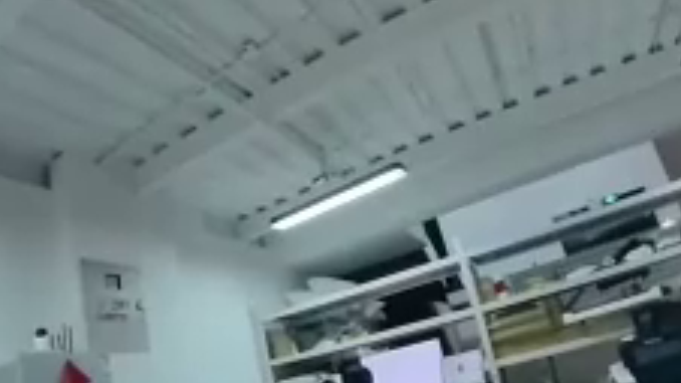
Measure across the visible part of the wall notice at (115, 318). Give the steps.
Actual span: about 60.8 cm
Edge pixels: (110, 264), (119, 351)
Apparent span = sqrt((119 - 110)^2 + (351 - 264)^2) = 87 px
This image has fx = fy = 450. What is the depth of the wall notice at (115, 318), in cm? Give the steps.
Depth = focal length * actual span / apparent span = 450 * 60.8 / 87 = 314.5 cm
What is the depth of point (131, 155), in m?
3.33
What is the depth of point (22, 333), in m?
2.52
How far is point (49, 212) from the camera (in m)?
2.95
